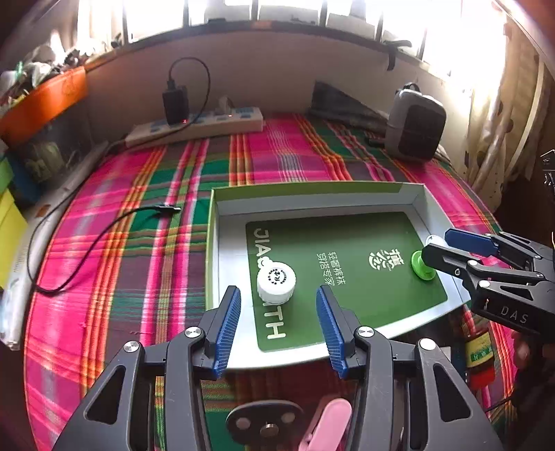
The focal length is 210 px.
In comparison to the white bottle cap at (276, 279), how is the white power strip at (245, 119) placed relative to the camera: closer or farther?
farther
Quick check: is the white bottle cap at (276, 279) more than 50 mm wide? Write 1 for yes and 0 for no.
0
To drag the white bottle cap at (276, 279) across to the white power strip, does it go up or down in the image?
up
